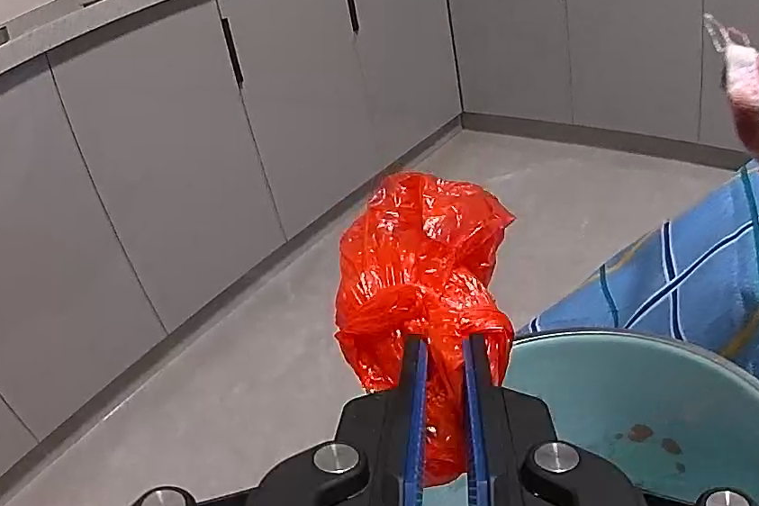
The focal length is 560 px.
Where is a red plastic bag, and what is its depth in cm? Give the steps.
Position in the image: (420, 290)
Edges: (336, 328), (513, 328)
Size in pixels = 513 - 336 = 177 px
Physical size ~ 4.9 cm
Distance from the camera = focal length * physical size / size in pixels = 560 * 4.9 / 177 = 15.5 cm
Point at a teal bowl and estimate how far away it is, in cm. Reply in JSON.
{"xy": [693, 416], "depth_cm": 26.7}
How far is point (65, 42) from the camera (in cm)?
78.6
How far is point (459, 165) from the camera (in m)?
1.756
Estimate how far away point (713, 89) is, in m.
1.403
